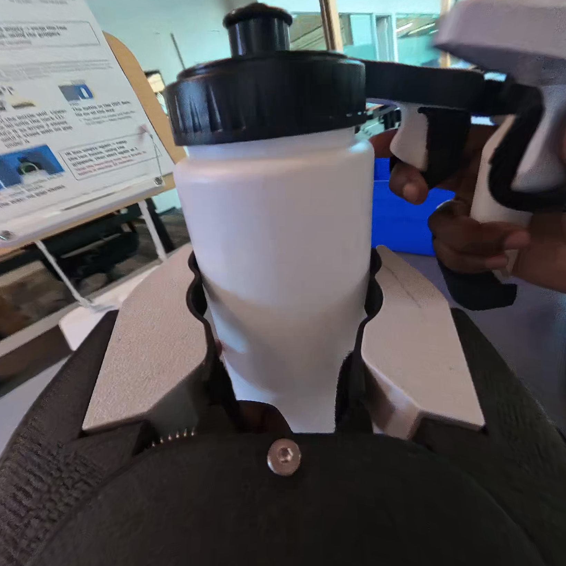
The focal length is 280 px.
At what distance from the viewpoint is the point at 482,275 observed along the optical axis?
0.153 meters

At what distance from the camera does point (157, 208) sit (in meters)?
4.553

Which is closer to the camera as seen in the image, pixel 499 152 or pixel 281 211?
pixel 281 211

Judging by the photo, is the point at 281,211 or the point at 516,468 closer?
the point at 516,468

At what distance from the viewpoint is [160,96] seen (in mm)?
4131

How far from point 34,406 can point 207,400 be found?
0.121 feet

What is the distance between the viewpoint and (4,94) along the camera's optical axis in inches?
12.63

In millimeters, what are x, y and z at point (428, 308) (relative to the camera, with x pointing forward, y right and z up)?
(87, 46, -7)

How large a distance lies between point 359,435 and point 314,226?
0.052m

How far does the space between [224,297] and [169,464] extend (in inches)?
2.14

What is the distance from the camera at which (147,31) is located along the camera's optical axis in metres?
3.779

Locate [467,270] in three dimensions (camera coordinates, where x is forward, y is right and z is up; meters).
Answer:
(0.152, 0.102, 0.008)

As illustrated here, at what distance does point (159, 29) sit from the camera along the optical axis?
152.79 inches

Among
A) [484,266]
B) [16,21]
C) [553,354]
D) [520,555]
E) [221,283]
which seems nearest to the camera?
[520,555]

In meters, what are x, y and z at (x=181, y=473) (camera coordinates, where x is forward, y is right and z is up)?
(0.050, -0.017, -0.032)

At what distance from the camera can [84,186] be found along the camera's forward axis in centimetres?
36.9

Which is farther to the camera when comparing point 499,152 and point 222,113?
point 499,152

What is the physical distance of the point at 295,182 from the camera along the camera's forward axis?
0.237 ft

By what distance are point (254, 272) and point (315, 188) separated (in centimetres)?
3.1

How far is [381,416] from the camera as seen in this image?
2.82 inches

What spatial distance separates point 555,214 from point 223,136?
0.510 feet

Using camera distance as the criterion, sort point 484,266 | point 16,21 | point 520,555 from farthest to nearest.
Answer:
1. point 16,21
2. point 484,266
3. point 520,555
